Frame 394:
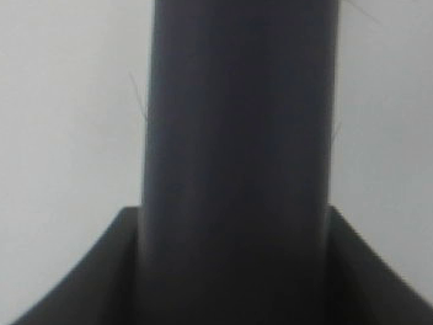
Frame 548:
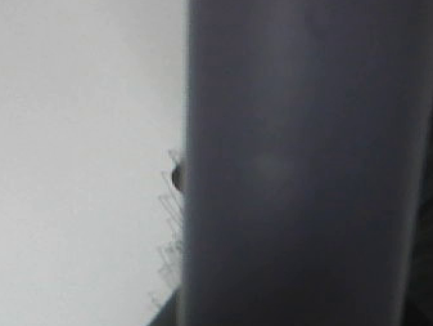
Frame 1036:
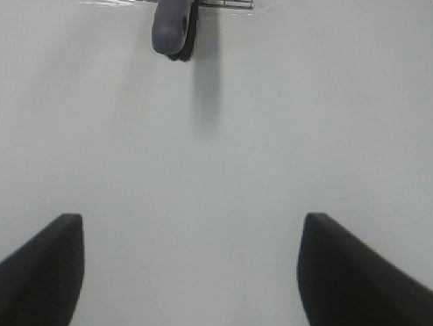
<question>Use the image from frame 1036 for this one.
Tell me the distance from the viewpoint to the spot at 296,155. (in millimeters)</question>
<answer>approximately 444 mm</answer>
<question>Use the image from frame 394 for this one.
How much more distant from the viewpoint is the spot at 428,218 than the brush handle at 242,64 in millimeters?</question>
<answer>approximately 239 mm</answer>
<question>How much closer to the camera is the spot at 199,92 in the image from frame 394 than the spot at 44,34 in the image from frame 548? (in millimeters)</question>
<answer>82 mm</answer>
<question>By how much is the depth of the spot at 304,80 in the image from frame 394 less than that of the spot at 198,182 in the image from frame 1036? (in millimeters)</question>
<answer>327 mm</answer>
